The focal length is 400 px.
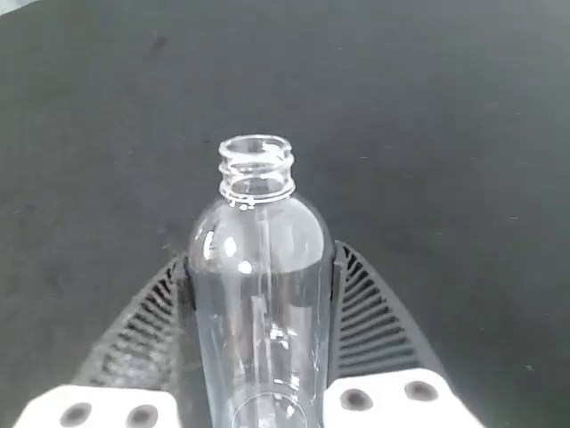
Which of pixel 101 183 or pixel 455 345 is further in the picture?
pixel 101 183

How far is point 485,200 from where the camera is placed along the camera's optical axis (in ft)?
0.836

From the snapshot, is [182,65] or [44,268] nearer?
[44,268]

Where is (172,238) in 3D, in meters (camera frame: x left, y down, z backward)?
(0.069, 0.019, -0.260)

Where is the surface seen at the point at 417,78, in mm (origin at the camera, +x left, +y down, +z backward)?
(-98, -93, -291)

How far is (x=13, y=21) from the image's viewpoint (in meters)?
0.340

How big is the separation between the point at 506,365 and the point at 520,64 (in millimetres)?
205

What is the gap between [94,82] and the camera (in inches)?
12.17

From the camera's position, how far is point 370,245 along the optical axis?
0.250m

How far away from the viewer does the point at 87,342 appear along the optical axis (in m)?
0.240

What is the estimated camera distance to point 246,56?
12.14 inches

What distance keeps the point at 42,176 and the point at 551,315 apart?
0.333 m

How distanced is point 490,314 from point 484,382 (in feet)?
0.121

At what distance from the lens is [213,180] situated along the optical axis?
27.3 cm

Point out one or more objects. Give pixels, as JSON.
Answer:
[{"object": "clear uncapped bottle", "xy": [258, 242]}]

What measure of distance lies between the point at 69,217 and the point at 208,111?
11.9cm

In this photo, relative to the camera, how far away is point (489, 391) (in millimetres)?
217
